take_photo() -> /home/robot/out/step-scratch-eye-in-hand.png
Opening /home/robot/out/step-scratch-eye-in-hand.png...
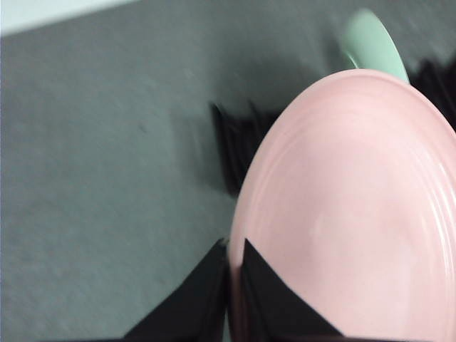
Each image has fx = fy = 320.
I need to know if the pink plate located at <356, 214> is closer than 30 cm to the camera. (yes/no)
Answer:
Yes.
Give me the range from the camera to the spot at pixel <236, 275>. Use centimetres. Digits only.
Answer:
10.2
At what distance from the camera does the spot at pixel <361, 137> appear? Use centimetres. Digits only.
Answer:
16.3
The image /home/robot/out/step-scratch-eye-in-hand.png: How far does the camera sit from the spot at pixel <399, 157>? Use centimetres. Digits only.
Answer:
17.5
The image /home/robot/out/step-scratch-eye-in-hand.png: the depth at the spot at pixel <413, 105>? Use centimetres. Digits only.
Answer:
17.2
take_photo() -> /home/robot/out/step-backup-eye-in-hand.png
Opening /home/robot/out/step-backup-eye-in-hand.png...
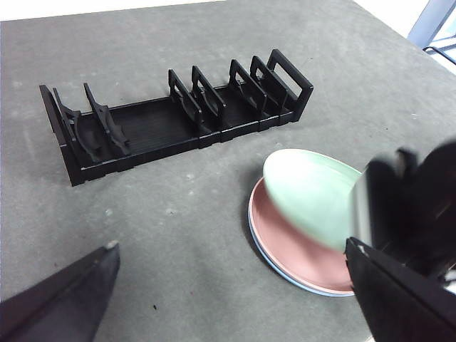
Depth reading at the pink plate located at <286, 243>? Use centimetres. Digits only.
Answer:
43.9
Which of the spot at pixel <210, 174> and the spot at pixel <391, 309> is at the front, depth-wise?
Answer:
spot at pixel <391, 309>
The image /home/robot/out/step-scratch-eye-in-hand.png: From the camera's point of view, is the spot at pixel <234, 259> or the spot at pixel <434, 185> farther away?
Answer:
spot at pixel <434, 185>
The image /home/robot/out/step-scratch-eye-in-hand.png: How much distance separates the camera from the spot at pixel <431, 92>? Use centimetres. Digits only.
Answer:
48.0
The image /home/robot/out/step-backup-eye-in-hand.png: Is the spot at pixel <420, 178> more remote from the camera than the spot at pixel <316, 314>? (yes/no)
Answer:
No.
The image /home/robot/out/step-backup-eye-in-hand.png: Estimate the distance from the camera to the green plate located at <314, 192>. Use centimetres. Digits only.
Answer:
44.6
